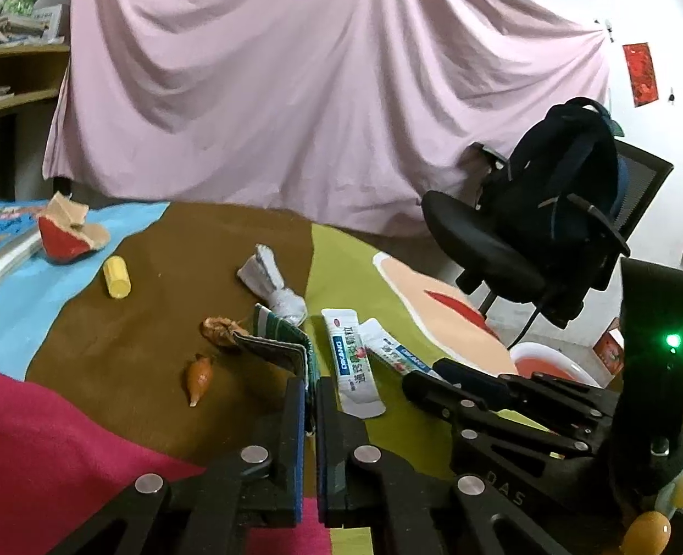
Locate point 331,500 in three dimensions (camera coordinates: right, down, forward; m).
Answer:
(-0.001, 0.049, 0.063)

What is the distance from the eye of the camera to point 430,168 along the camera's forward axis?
1.021 m

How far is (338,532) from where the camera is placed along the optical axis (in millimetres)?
105

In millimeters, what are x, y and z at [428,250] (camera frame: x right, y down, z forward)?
(316, -100, 1198)

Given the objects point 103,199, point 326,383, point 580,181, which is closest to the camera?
point 326,383

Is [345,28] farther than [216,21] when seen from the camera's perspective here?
Yes

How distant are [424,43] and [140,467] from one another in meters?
1.117

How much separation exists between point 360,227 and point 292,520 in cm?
107.2

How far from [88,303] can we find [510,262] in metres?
0.714

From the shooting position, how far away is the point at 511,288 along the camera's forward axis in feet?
2.194

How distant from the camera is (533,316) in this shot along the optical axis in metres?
0.669

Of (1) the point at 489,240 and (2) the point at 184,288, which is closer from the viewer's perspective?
(2) the point at 184,288

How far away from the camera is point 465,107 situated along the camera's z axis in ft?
3.119

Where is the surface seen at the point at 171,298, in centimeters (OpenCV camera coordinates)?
(-10.3, 1.2, 18.7)

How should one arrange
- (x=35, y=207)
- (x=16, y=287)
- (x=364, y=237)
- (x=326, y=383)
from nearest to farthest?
(x=326, y=383), (x=16, y=287), (x=35, y=207), (x=364, y=237)

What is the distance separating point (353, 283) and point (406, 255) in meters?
0.970

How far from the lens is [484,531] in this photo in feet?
0.156

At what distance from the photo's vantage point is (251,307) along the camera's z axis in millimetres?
212

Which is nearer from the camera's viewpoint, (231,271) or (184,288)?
(184,288)

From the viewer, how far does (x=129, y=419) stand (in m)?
0.112

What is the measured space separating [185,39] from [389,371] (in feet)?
3.118

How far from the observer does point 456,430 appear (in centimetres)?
13.4

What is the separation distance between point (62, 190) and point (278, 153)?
731 mm
